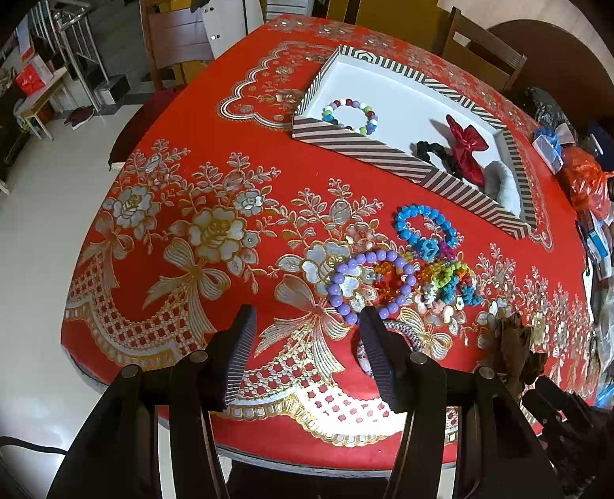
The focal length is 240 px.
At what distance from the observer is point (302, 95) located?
274mm

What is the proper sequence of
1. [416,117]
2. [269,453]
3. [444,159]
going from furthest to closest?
[416,117] → [444,159] → [269,453]

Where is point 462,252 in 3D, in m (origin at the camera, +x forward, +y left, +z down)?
(0.224, -0.167, 0.002)

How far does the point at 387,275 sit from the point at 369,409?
0.384 ft

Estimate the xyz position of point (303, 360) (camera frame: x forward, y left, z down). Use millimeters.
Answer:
(173, 2, 84)

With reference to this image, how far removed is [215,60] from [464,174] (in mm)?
420

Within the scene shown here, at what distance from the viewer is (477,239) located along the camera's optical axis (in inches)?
9.16

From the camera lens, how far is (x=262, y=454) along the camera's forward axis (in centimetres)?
14.1

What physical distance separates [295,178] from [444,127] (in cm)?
25.5

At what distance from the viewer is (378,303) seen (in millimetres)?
195

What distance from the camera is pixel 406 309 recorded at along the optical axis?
195 millimetres

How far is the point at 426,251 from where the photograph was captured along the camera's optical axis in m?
0.206

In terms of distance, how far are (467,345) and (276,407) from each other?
0.187 m

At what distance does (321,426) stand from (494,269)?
24.7 centimetres

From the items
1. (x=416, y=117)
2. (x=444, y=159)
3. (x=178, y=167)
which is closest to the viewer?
(x=178, y=167)

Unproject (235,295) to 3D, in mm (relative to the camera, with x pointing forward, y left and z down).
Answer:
(183, 56, 36)

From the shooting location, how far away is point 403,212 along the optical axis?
8.67 inches

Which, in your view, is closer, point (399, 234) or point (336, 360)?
point (336, 360)

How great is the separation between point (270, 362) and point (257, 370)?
0.45 inches

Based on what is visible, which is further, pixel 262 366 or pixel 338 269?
pixel 338 269

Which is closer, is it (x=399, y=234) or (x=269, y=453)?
(x=269, y=453)

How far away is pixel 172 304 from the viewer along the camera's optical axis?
0.570 ft

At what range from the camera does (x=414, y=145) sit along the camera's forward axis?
263 millimetres
